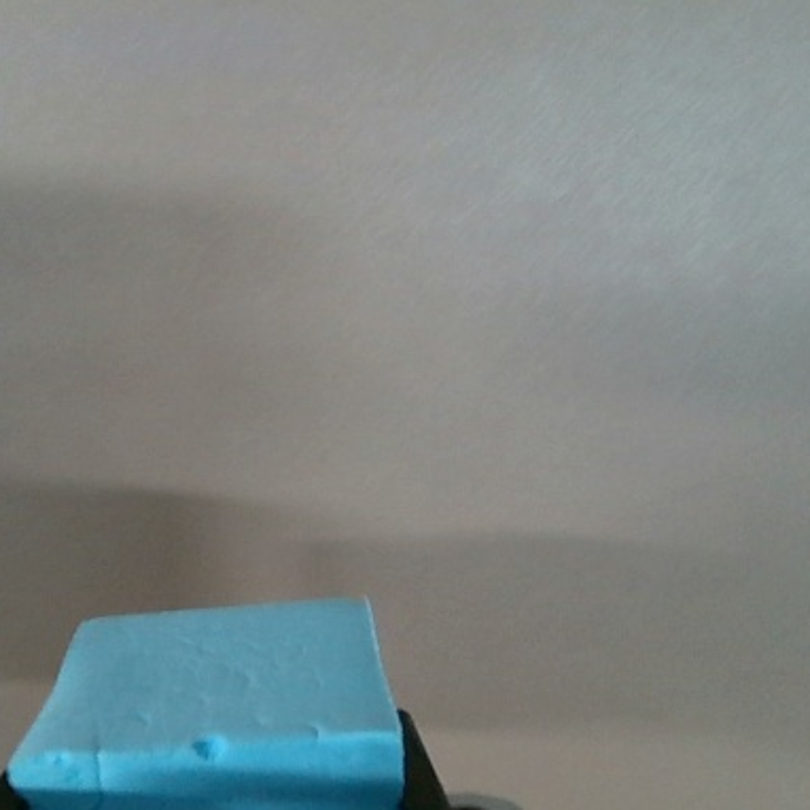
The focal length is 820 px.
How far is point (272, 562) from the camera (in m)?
0.254
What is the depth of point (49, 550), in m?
0.253
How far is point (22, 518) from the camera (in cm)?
25.0
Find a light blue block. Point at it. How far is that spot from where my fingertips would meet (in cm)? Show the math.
Where the fingertips would meet: at (229, 741), depth ≈ 16.4 cm
Light blue block: at (208, 766), depth ≈ 11.4 cm
Forward = object depth − fingertip depth = 11.4 − 16.4 = -5.0 cm
Right of the fingertips ≈ 0.0 cm
Down from the fingertips ≈ -1.5 cm
Straight-line distance = √(forward² + right² + down²) = √((-5.0)² + 0.0² + (-1.5)²) = 5.2 cm
